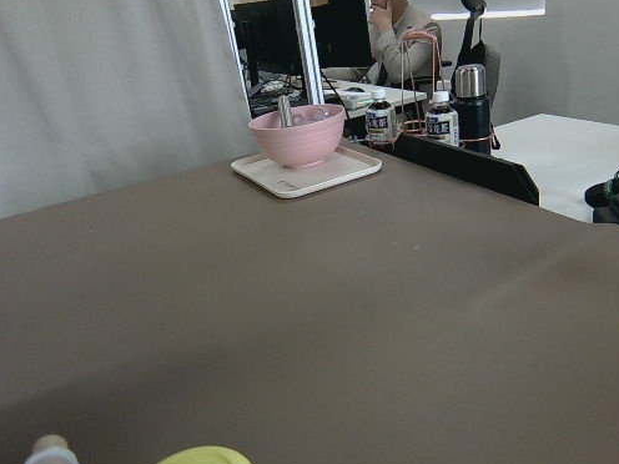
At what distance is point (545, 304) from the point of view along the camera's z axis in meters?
0.58

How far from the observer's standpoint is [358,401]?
1.633ft

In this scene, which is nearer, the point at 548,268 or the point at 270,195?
the point at 548,268

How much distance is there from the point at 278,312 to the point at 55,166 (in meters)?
1.31

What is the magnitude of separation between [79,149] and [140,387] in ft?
4.41

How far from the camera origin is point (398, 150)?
1.15 meters

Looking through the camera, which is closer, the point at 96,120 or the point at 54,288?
the point at 54,288

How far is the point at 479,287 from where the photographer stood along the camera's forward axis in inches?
25.02

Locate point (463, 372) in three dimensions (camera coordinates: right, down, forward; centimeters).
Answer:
(13.8, 12.6, 50.8)

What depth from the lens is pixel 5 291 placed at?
2.790ft

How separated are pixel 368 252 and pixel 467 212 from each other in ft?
0.58

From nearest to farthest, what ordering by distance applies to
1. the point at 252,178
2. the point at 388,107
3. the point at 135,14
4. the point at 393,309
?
the point at 393,309
the point at 252,178
the point at 388,107
the point at 135,14

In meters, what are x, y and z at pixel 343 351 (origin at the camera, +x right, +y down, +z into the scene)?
(0.034, 0.118, 0.571)

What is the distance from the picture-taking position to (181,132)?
186.5 cm

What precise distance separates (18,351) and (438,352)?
1.576 ft

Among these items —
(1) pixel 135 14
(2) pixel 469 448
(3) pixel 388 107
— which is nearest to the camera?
(2) pixel 469 448

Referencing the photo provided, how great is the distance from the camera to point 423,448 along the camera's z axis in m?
0.43

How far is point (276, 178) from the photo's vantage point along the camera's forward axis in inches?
44.46

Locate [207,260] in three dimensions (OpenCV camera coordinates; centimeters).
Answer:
(-14.6, 4.0, 83.6)

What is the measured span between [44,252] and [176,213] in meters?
0.22

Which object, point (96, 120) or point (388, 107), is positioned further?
point (96, 120)

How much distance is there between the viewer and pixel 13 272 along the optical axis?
912mm

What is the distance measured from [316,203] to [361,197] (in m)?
0.08
